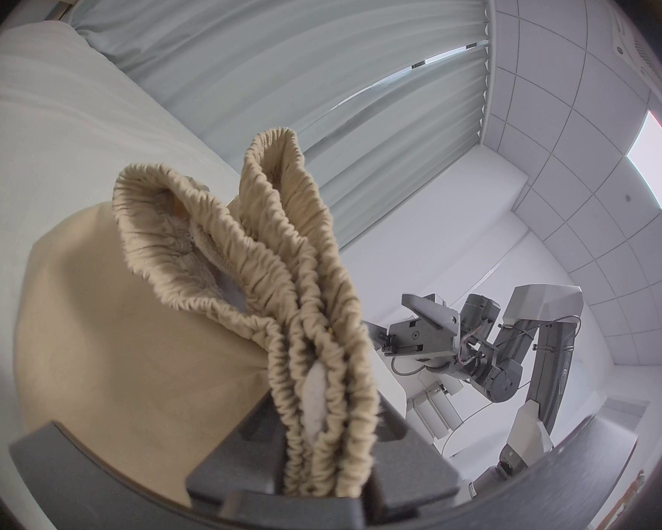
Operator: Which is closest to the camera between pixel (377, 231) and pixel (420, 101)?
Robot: Pixel (420, 101) is nearer.
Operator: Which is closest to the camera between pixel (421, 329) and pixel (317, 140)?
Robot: Pixel (421, 329) is nearer.
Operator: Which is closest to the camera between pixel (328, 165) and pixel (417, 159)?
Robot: Pixel (328, 165) is nearer.
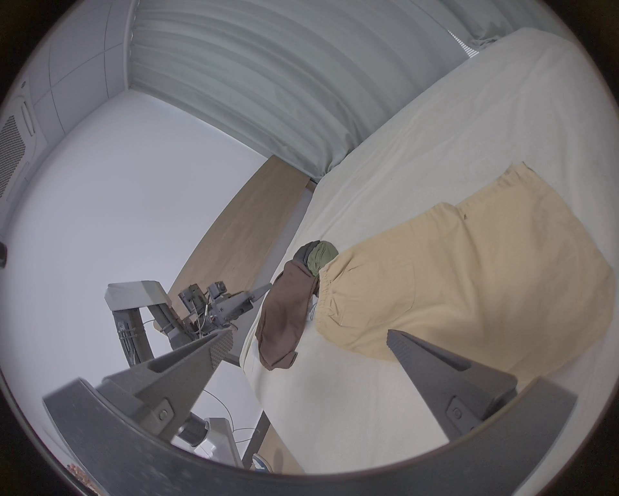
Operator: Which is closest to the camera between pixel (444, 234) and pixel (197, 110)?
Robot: Pixel (444, 234) is nearer.
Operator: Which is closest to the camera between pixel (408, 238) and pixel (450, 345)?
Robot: Pixel (450, 345) is nearer.
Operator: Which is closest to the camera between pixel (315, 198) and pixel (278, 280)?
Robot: Pixel (278, 280) is nearer.
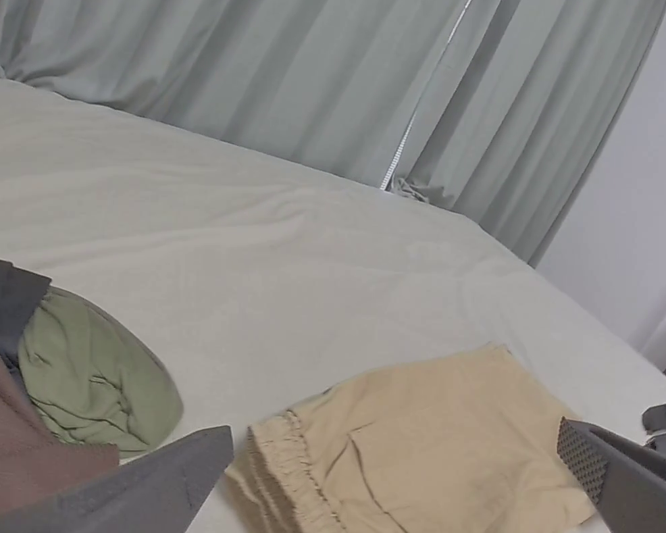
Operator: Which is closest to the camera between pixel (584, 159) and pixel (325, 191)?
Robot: Pixel (325, 191) is nearer.
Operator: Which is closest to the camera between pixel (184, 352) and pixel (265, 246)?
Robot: Pixel (184, 352) is nearer.
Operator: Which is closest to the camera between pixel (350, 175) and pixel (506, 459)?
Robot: Pixel (506, 459) is nearer.
